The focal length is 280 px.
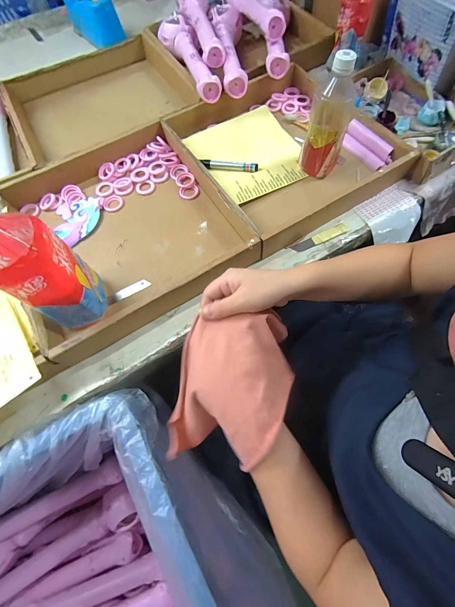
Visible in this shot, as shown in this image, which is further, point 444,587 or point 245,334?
point 245,334

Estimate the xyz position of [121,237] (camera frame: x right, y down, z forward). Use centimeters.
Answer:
(-19.5, -12.2, 52.1)

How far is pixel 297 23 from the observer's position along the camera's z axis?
0.70 meters

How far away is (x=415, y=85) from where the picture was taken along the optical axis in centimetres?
58.2

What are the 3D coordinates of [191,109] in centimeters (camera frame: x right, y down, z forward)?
(-7.3, -40.9, 58.0)

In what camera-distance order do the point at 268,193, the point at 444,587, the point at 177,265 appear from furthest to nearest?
the point at 268,193, the point at 177,265, the point at 444,587

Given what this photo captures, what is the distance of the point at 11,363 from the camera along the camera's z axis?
1.274 feet

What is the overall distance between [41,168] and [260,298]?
1.694ft

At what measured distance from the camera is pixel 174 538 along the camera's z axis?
1.061 feet

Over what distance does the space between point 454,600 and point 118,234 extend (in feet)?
1.87

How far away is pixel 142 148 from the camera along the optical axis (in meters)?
0.58

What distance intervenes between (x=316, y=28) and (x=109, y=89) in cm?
55.1

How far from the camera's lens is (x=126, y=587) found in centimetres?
52.7

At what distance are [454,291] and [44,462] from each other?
1.694 ft

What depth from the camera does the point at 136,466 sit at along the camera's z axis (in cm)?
35.4

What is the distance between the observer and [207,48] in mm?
572

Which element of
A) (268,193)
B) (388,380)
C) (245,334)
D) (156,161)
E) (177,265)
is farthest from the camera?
(156,161)

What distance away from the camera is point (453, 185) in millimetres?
524

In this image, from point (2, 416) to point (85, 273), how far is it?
0.23 meters

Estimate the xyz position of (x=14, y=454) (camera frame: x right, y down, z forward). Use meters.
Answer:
(-0.262, 0.186, 0.362)

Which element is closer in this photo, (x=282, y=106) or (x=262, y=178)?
(x=262, y=178)

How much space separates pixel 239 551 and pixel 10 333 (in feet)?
1.47
